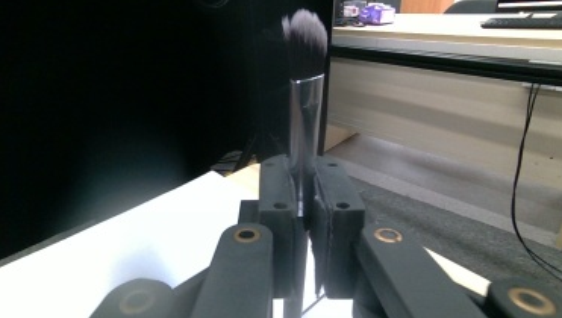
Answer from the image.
[request] what is distance of the surface at (78, 306) to the camera
A. 193mm B. 349mm C. 630mm
[reply] B
[request] What is the distance between the camera and the desk at (482, 32)?
A. 502mm B. 334mm C. 1131mm D. 754mm
[reply] C
[request] Figure out the depth difference between the surface at (502, 26) and the closer surface at (121, 277)
A. 791mm B. 1359mm C. 4009mm D. 2334mm
[reply] A
[request] Please tell me the depth of the surface at (546, 168) as seen from the camera.
A. 560mm B. 1141mm
[reply] B
[request] depth of the surface at (552, 227)
A. 3879mm B. 2696mm C. 1303mm D. 1874mm
[reply] C
[request] Give me the range from the camera to the surface at (535, 28).
A. 651mm B. 1107mm
[reply] B
[request] Has the surface at (377, 121) got more than 700mm of space between it and the camera?
A. Yes B. No
[reply] A
[request] Estimate the true distance between the surface at (377, 121) and the desk at (482, 32).
A. 261mm B. 535mm C. 127mm D. 62mm
[reply] B
